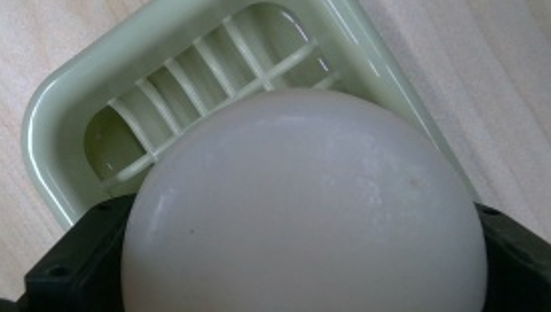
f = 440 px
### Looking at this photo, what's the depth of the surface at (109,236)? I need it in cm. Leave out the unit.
7.6

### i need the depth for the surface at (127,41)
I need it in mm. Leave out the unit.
98

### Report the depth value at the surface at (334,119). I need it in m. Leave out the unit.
0.074

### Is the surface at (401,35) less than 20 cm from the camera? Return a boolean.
True

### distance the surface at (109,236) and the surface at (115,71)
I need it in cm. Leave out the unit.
4.2

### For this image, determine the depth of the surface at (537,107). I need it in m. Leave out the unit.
0.129

